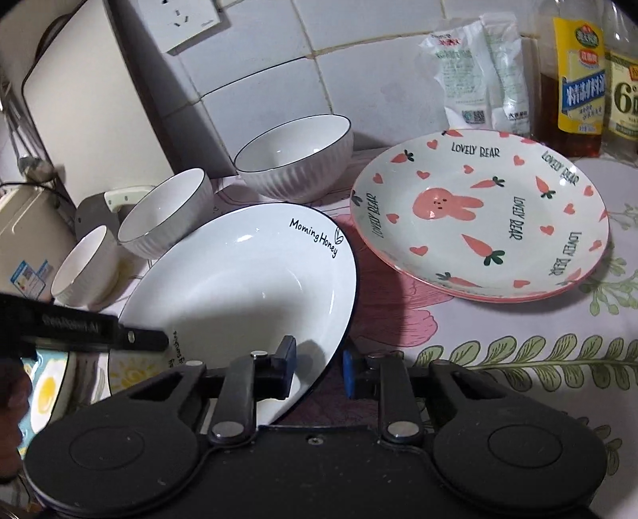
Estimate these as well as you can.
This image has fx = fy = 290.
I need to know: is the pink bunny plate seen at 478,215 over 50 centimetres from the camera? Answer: No.
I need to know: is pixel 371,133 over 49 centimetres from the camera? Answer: No.
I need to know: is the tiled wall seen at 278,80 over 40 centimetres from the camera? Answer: No.
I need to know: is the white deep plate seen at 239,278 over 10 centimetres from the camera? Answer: Yes.
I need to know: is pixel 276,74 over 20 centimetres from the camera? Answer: Yes.
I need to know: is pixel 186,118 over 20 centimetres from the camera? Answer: Yes.
